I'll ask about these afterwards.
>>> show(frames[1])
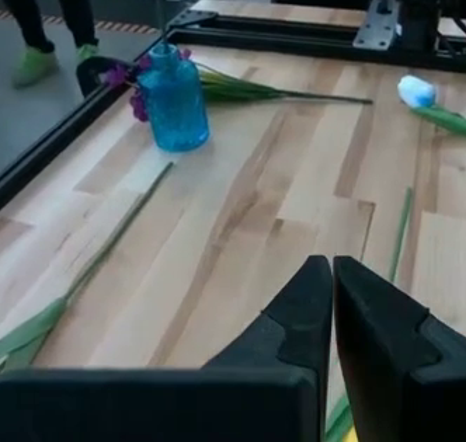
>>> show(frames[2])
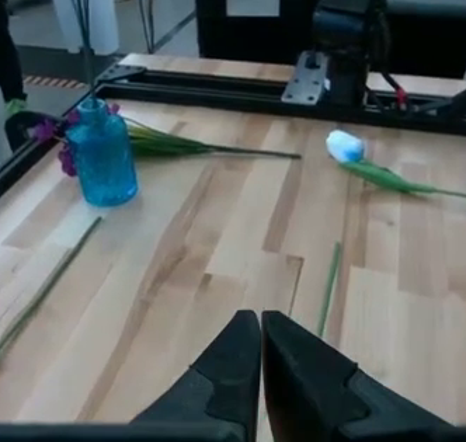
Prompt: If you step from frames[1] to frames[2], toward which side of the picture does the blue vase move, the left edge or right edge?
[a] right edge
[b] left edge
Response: b

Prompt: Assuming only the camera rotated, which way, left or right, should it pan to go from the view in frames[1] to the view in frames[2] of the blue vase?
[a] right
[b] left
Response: a

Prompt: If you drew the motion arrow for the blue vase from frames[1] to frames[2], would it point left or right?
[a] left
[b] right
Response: a

